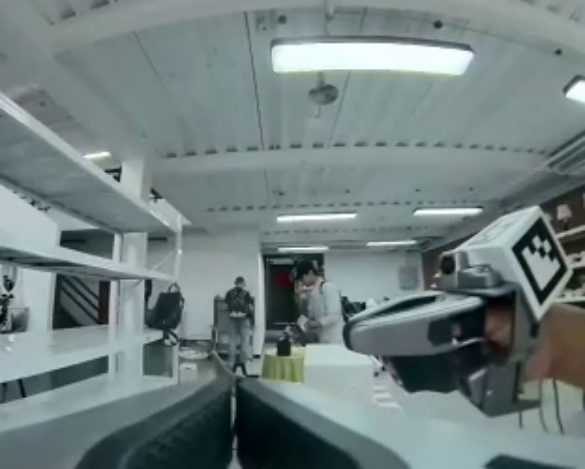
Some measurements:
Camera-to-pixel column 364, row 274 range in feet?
22.3 ft
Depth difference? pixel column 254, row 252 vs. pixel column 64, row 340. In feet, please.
15.9 ft
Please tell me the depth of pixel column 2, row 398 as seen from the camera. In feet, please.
5.2 ft
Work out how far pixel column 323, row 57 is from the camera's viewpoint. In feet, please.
4.8 ft
